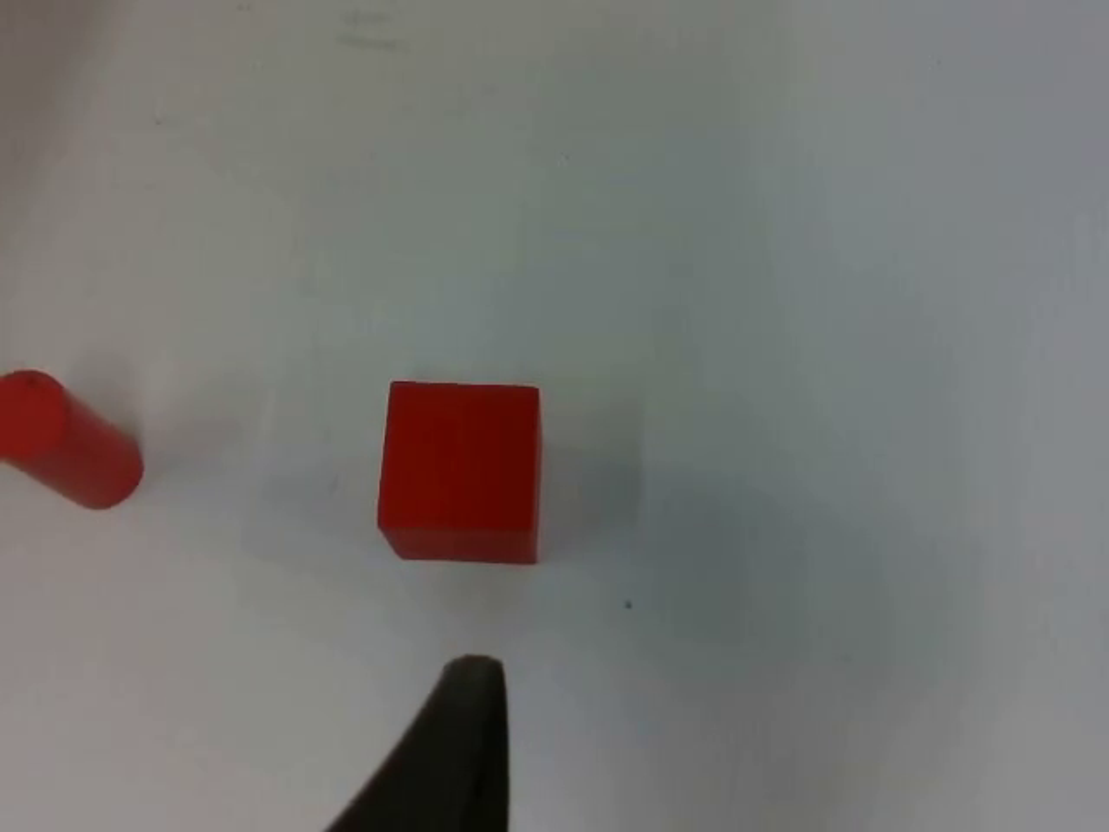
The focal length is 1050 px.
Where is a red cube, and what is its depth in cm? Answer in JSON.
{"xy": [460, 474], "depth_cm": 32.3}
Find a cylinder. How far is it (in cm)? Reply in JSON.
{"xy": [68, 448], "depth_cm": 32.6}
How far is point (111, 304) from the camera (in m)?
0.400
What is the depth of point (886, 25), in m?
0.442
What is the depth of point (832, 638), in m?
0.358
